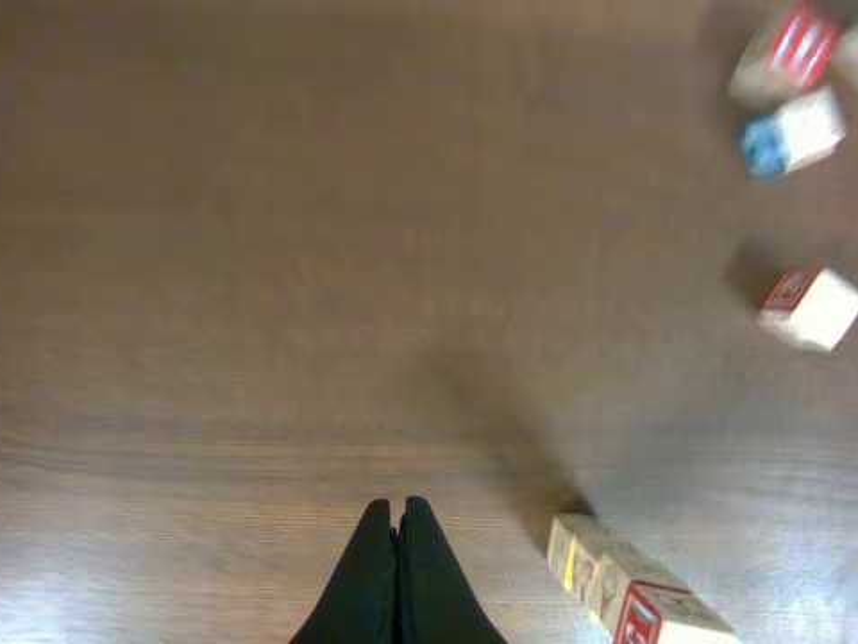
After a 5 in push forward along its pointing axis, is the end effector still shy of the block at [814, 305]? (yes/no)

yes

Please report the left/right offset of the block at [814, 305] from the gripper. I need it in inches.

8.7 to the right

